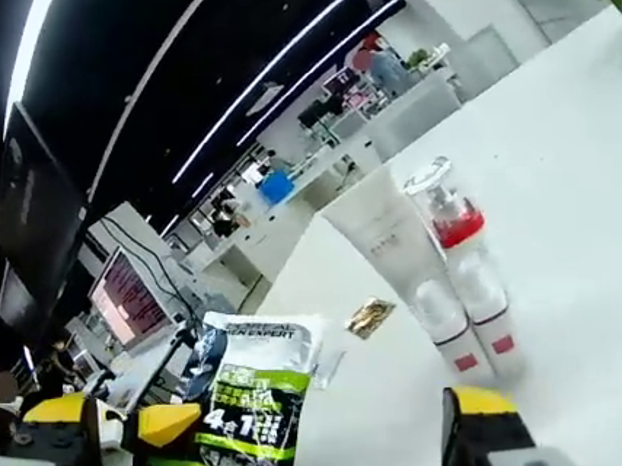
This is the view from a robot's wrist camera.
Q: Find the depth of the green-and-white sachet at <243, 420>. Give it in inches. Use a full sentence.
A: Seen from the camera, the green-and-white sachet at <243, 420> lies at a depth of 6.5 in.
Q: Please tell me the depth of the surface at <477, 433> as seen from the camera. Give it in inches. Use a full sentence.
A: In camera coordinates, the surface at <477, 433> has a depth of 2.5 in.
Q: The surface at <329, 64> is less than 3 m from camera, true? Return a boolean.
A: False
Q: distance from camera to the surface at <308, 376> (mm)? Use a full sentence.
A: The surface at <308, 376> is at a depth of 189 mm.
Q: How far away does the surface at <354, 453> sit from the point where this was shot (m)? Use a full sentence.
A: In camera coordinates, the surface at <354, 453> has a depth of 0.232 m.
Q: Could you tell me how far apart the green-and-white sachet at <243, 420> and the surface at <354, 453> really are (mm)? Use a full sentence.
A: The 3D distance between the green-and-white sachet at <243, 420> and the surface at <354, 453> comes to 139 mm.
